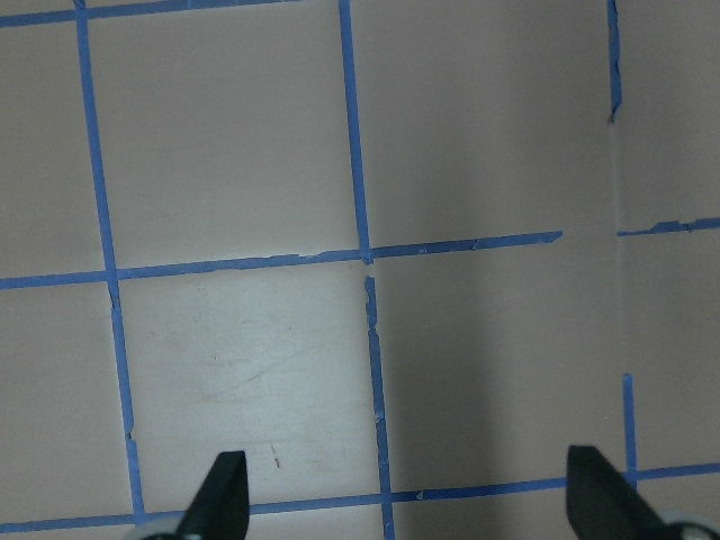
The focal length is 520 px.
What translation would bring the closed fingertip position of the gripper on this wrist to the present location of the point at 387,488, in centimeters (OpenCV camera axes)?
(1.1, 15.4, 34.9)

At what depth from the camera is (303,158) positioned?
48.7 cm

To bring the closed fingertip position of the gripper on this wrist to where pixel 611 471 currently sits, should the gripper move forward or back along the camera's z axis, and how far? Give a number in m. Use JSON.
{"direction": "back", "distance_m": 0.034}

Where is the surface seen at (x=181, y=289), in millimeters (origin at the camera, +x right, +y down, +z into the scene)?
(-172, 17, 495)

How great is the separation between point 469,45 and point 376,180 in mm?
150

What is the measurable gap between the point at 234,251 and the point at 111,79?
0.194 metres

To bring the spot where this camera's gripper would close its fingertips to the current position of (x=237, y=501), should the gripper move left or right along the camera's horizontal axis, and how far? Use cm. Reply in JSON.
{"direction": "left", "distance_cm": 4.5}

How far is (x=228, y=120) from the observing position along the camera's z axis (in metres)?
0.484

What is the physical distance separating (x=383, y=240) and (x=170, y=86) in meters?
0.243

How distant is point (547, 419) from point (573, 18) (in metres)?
0.378

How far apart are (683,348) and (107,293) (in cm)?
55.4

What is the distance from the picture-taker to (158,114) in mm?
483

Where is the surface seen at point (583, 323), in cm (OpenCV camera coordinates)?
(21.1, 4.9, 50.0)

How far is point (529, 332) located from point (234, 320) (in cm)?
28.2

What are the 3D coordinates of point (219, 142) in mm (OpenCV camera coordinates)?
(-133, -121, 486)

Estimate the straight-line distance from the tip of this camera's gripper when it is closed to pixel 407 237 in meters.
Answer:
0.346

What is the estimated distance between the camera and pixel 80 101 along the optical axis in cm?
48.2

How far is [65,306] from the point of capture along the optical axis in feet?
1.626

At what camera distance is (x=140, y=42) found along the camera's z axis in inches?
18.85

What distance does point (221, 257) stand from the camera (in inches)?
19.43

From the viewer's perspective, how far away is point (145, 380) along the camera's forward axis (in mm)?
501

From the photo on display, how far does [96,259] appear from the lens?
0.493 m
